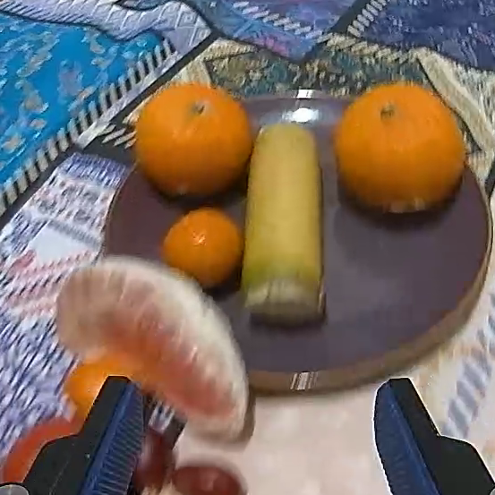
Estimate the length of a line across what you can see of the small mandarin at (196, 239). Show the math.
True size ≈ 3.7 cm
Opposite edges: (172, 225), (240, 266)
Size in pixels = √((240 - 172)² + (266 - 225)²) = 79 px
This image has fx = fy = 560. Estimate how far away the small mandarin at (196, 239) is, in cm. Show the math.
Depth = focal length · true size / size in pixels = 560 · 3.7 / 79 = 26.2 cm
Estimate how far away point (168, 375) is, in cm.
21.0
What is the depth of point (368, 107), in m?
0.261
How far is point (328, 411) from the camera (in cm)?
22.1
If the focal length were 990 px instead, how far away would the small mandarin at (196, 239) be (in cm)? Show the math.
Depth = focal length · true size / size in pixels = 990 · 3.7 / 79 = 46.4 cm
